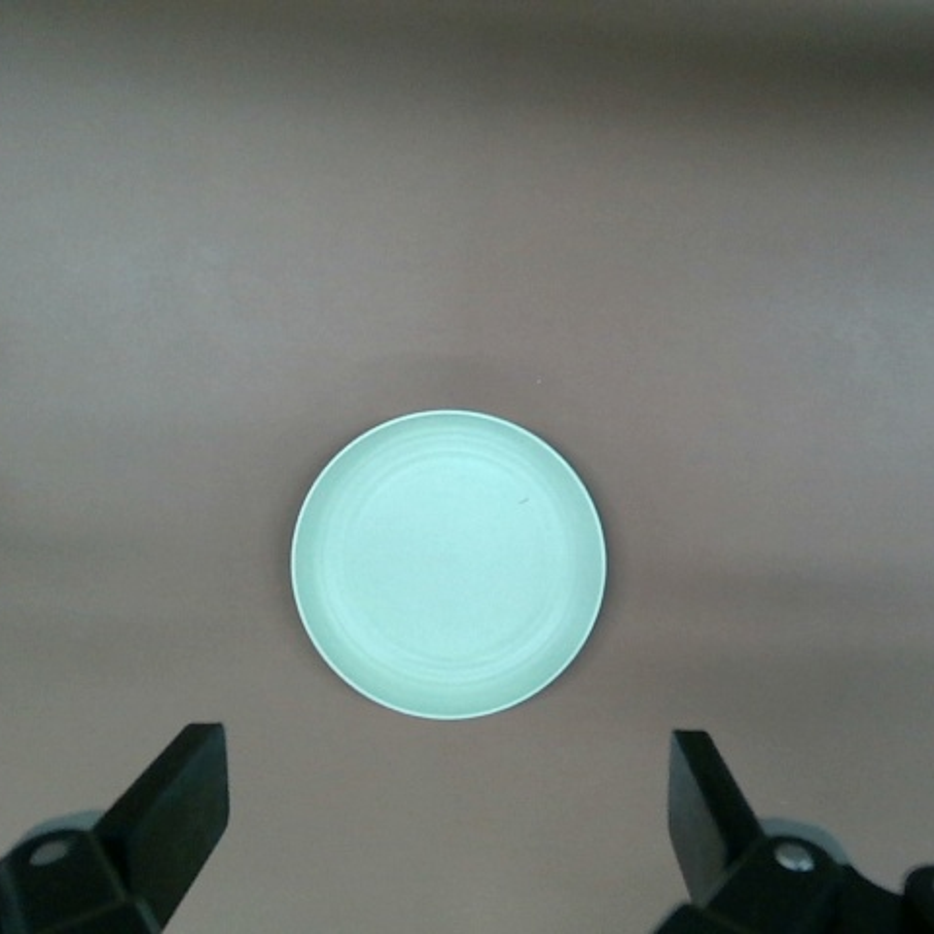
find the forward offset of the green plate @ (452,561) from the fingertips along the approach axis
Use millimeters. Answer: 392
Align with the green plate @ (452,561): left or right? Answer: left
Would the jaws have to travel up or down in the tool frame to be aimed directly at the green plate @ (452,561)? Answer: down
